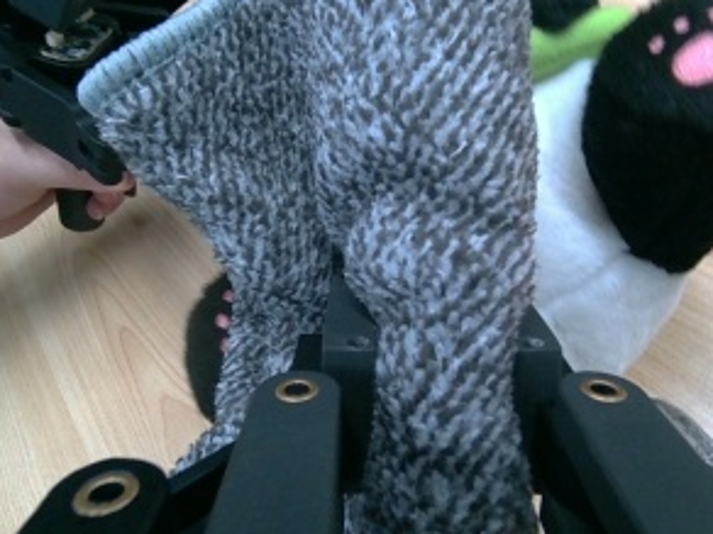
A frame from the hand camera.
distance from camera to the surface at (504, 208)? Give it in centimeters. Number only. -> 7.6
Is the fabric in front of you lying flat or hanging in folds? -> It is hanging in folds.
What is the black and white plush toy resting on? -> It is resting on a light wood-grain surface.
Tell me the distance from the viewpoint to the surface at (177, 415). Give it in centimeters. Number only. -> 25.8
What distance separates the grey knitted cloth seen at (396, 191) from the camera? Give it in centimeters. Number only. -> 8.0
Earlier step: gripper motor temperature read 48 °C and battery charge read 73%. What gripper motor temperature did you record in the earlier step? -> 48 °C
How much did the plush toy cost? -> I can't tell from the photo.
